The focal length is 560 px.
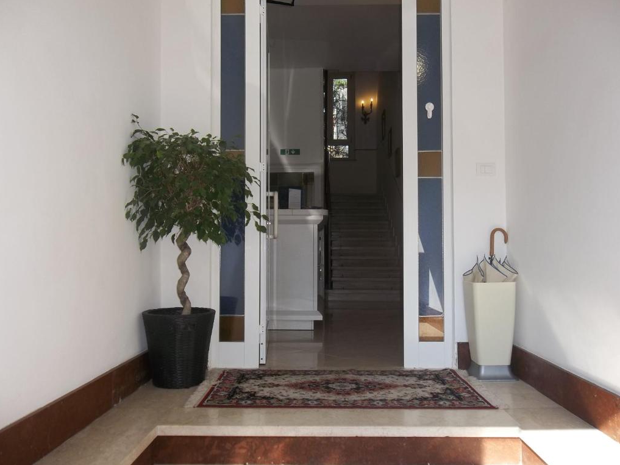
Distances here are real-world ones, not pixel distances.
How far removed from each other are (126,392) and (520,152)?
2952 mm

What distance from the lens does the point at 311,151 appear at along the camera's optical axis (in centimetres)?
973

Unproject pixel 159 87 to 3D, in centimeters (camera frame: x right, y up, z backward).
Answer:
(-110, 106, -409)

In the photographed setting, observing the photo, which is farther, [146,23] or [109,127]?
[146,23]

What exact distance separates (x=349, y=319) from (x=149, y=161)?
405 centimetres

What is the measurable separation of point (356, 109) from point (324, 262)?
6220 millimetres

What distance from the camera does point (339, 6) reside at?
6690 mm

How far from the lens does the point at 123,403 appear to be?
318 cm

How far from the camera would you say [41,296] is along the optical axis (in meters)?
2.38

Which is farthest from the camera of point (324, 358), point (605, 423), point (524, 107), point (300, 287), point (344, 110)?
point (344, 110)

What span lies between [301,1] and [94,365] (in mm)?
4576

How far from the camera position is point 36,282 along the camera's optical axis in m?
2.34

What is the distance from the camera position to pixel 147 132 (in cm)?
352

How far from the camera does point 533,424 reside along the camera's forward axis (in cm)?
280

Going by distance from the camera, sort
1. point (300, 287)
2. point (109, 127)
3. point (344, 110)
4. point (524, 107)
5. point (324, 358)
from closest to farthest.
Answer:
point (109, 127), point (524, 107), point (324, 358), point (300, 287), point (344, 110)

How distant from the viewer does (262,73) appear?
4198 millimetres

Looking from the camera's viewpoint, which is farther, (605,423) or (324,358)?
(324,358)

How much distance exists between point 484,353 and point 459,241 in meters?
0.81

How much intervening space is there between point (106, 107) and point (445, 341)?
275 cm

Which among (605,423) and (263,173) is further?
(263,173)

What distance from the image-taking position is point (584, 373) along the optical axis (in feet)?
9.68

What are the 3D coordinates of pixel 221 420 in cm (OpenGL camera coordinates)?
(-45, -95, -283)

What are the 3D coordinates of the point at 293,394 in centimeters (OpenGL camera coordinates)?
(-10, -96, -331)
